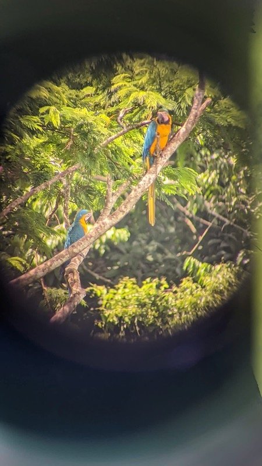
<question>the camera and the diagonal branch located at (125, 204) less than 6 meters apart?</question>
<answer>Yes</answer>
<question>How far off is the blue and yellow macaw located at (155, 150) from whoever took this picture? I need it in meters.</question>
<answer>About 3.83 meters</answer>
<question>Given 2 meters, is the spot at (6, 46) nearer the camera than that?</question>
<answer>No</answer>
